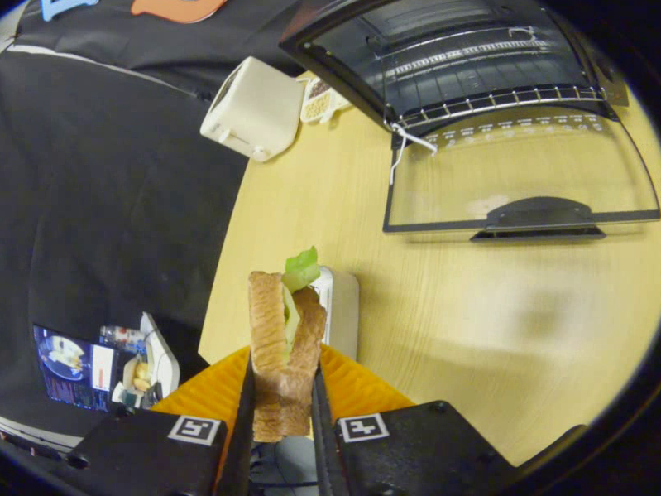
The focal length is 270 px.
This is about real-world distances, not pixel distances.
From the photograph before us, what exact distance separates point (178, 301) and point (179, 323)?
107 millimetres

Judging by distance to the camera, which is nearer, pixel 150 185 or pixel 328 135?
pixel 328 135

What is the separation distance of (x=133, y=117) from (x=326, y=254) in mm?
895

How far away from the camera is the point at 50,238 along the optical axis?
0.531 m

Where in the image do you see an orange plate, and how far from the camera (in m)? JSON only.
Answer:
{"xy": [359, 387], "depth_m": 0.097}

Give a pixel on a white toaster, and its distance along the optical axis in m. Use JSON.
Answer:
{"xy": [252, 108], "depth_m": 0.380}

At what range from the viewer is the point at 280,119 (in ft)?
1.390

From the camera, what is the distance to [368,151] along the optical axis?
0.353 m

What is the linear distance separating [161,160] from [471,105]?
930mm

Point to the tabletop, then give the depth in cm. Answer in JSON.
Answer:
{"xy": [491, 313], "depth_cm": 19.7}

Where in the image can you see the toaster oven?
[449, 47]

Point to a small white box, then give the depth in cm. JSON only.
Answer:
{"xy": [342, 303], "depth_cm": 25.3}

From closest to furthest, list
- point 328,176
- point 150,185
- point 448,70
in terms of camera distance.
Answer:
point 448,70, point 328,176, point 150,185

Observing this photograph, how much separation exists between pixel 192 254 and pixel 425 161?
895 millimetres

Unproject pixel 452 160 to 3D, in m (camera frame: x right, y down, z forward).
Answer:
(0.137, -0.106, 0.260)

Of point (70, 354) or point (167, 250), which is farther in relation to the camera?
point (167, 250)

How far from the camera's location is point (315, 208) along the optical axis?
388mm

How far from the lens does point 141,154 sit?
70.8 centimetres

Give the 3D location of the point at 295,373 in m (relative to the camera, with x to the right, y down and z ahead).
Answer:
(-0.013, 0.064, 0.107)

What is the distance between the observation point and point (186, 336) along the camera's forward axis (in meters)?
0.930

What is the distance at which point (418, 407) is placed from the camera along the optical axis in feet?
0.236

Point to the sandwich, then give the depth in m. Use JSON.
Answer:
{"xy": [284, 345], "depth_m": 0.113}

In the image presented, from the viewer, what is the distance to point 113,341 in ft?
2.082
